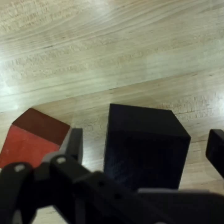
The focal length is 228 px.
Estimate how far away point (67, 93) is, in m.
0.246
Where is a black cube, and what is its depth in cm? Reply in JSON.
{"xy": [145, 151], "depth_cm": 18.5}
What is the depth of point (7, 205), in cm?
8.3
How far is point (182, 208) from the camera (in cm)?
8.6
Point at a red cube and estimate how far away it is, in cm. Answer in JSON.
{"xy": [27, 144], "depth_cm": 21.4}
